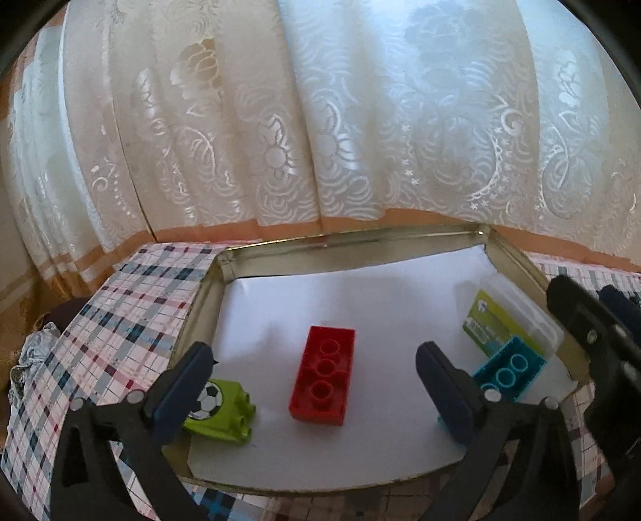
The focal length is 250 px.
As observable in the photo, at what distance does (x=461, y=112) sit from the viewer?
0.179 metres

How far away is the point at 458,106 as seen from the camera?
0.177 m

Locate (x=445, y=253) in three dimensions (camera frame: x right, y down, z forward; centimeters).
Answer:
(14.5, -2.2, 24.1)

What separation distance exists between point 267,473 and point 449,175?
318mm

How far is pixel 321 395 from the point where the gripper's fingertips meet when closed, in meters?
0.037

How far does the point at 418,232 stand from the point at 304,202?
0.135 metres

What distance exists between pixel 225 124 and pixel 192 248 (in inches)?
7.67

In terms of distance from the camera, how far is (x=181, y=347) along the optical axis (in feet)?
0.460

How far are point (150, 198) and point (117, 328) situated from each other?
0.219 metres

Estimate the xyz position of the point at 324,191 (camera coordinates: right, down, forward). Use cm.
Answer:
(1.2, -9.2, 26.3)

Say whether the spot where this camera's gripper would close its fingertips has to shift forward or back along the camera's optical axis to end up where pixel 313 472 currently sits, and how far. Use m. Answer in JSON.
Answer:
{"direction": "back", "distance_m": 0.025}

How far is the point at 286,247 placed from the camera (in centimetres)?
23.6

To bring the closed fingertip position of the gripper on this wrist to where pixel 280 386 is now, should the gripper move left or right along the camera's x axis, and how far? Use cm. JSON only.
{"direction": "left", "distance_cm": 2.3}

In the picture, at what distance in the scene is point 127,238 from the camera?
384 millimetres

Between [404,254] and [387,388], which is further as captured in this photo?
[404,254]

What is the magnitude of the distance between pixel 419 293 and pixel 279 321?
12.9 cm

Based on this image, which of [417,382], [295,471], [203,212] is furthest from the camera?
[203,212]

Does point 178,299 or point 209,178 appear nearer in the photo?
point 178,299

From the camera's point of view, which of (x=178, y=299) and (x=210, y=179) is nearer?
(x=178, y=299)

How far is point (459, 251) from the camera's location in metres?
0.238

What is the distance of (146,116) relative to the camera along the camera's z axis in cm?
22.9

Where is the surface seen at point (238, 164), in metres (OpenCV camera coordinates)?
(-0.092, -0.135, 0.270)

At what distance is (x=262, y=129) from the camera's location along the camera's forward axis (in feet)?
0.738

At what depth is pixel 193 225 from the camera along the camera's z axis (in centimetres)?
34.6

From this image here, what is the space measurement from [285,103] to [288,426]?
0.277 m

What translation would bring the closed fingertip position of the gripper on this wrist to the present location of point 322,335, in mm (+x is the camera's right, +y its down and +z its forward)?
(6, 7, 31)

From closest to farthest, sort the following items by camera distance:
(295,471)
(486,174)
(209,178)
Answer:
(295,471)
(486,174)
(209,178)
